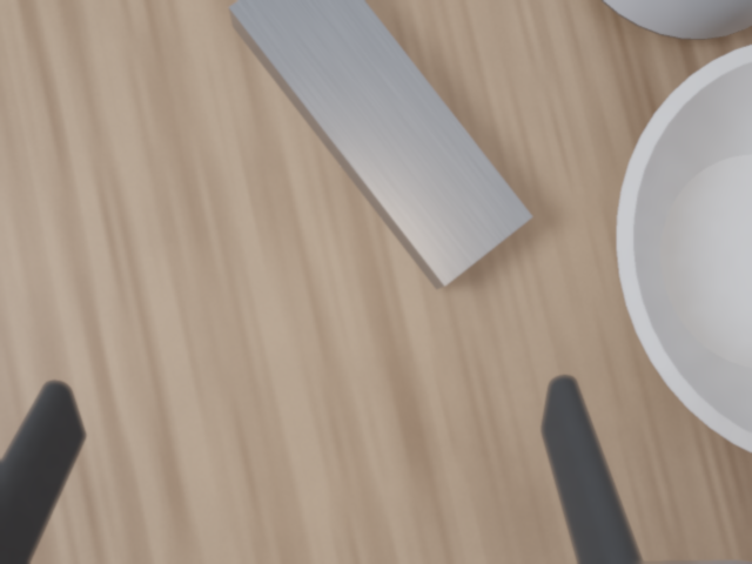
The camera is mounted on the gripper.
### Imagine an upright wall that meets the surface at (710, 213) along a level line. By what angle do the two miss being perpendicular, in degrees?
About 0 deg.

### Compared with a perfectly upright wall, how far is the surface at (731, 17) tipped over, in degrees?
About 0 deg.

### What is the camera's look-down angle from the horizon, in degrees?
About 82 deg.

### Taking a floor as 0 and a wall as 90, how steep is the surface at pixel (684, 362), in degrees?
About 51 deg.

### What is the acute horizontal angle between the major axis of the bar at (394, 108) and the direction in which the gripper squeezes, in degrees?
About 53 deg.

